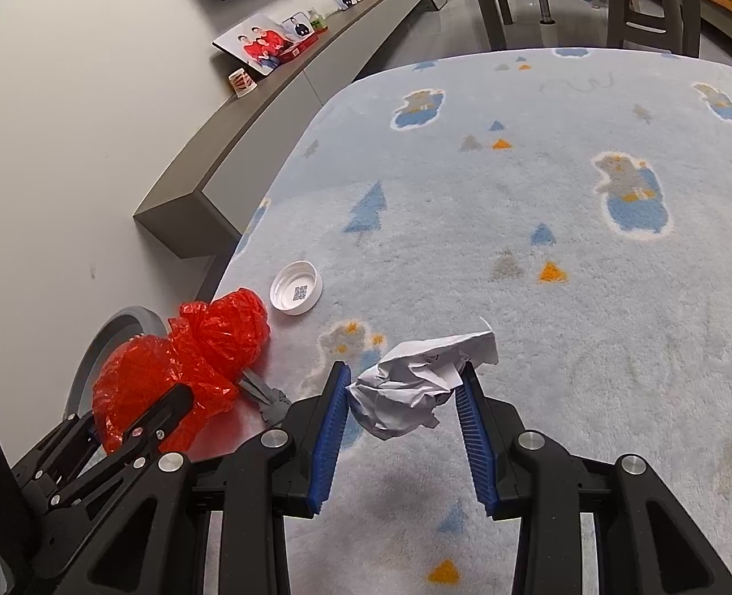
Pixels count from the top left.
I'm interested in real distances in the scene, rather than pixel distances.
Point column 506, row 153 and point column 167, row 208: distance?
Roughly 28.7 inches in a straight line.

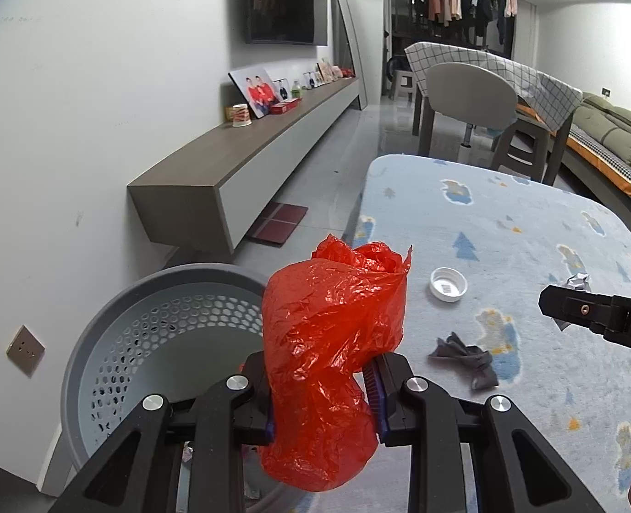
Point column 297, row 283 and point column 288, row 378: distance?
Roughly 1.2 inches in a straight line.

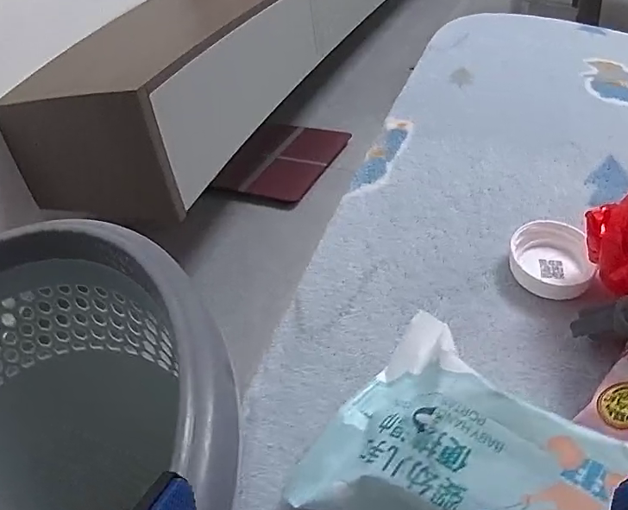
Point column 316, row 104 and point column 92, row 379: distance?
Roughly 42.2 inches in a straight line.

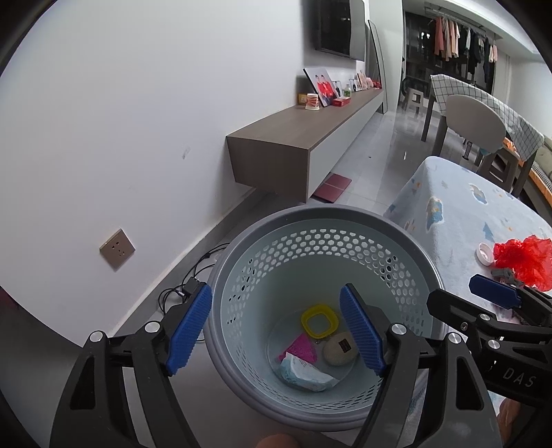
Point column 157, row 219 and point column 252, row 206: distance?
Roughly 19.5 inches in a straight line.

